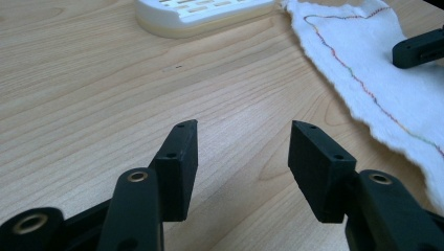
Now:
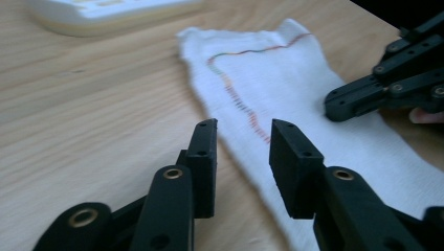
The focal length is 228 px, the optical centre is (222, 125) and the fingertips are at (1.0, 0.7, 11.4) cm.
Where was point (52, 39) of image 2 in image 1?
[155, 41]
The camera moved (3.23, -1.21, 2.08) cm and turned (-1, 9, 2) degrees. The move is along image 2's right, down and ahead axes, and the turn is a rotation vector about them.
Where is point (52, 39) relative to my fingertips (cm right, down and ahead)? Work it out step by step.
In image 1: (155, 41)
Lens distortion: small
With the camera's turn undone = (155, 41) rotated by (1, -9, -2) degrees = (110, 34)
Shift in x = 110 - 52 = 58 px
Pixels from centre = 110 - 222 = -112 px
Depth = (focal length * move right - pixels from centre * move ahead) / shift = (228 * 3.23 - (-112) * 2.08) / 58 = (736.44 - (-232.96)) / 58 = 969.4 / 58 = 16.7 cm
Right of the camera ≈ -12.6 cm
Down from the camera ≈ -6.4 cm
Offset = (right, down, depth) - fingertips = (-12.6, -6.4, 16.7) - (1.0, 0.7, 11.4) = (-13.6, -7.1, 5.3) cm
Between the fingers? no
